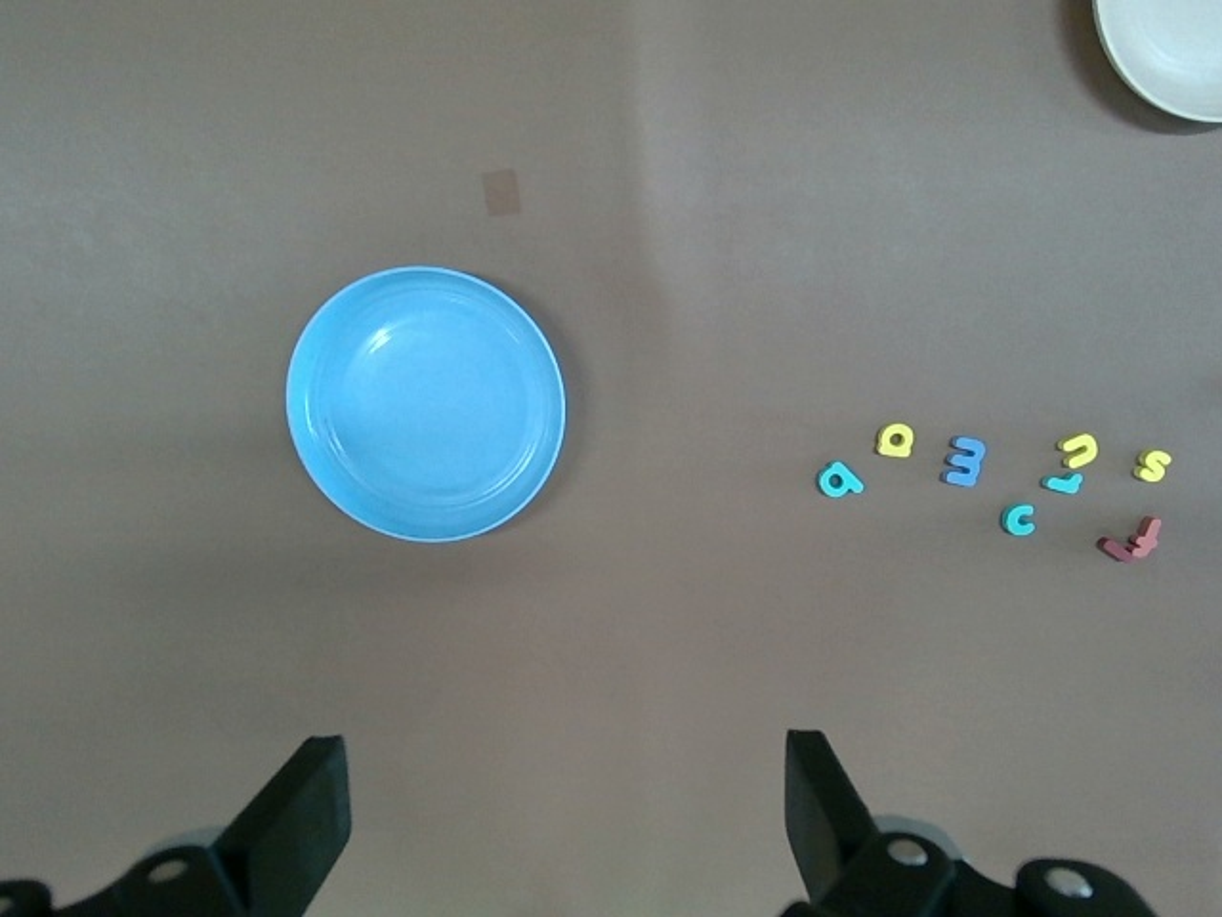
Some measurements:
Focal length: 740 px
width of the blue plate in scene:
0.199 m.
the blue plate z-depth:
0.546 m.
